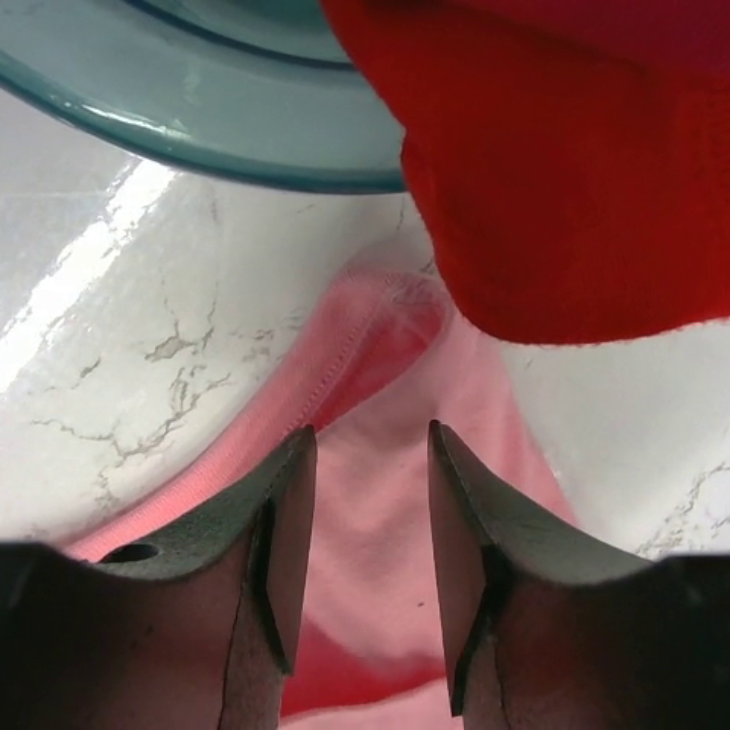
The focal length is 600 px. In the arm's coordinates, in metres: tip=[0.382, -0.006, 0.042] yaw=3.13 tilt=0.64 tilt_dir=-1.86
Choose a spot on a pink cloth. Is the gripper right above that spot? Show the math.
Pink cloth: pixel (385, 361)
Going straight down, the gripper lands at: (353, 411)
Error right in the image ≈ 0.009 m
Error up in the image ≈ 0.015 m
Image right, in the arm's axes = (cos(yaw), sin(yaw)) = (cos(3.13), sin(3.13)) = (-1.000, 0.012)
Image up, in the arm's axes = (-sin(yaw), cos(yaw)) = (-0.012, -1.000)
Move = error right × image right + error up × image up = 0.009 × (-1.000, 0.012) + 0.015 × (-0.012, -1.000) = (-0.009, -0.015) m
Goal = tip + move = (0.382, -0.006) + (-0.009, -0.015) = (0.373, -0.021) m
Length of the move = √((-0.009)² + (-0.015)²) = 0.017 m
Lined up (within 0.02 m)? 0.017 < 0.02, so yes
